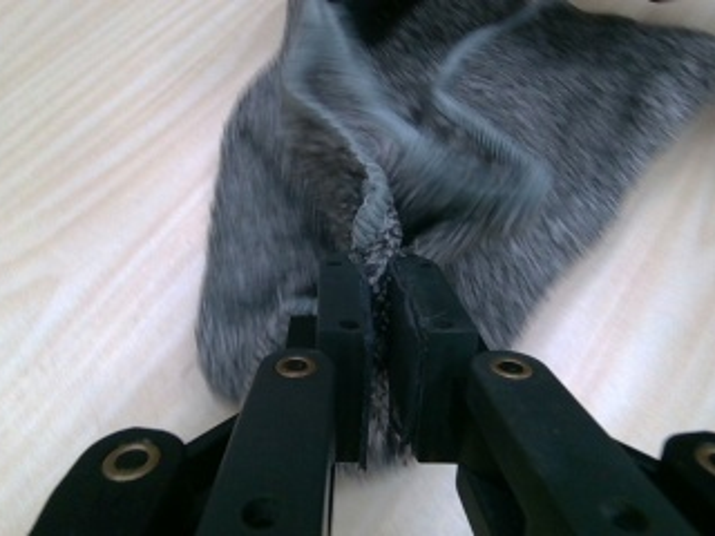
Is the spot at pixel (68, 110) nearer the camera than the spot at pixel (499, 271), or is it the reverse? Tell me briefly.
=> It looks like the spot at pixel (499, 271) is nearer.
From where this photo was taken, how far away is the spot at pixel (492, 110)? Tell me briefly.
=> 191 mm from the camera.
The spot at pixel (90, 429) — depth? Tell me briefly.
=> Somewhere near 145 mm.
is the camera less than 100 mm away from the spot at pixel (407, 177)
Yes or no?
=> no
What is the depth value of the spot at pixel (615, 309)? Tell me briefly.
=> 174 mm.
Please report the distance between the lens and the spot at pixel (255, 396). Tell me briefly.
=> I'd estimate 66 mm.
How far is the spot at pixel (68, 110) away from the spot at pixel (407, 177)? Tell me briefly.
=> Around 144 mm.
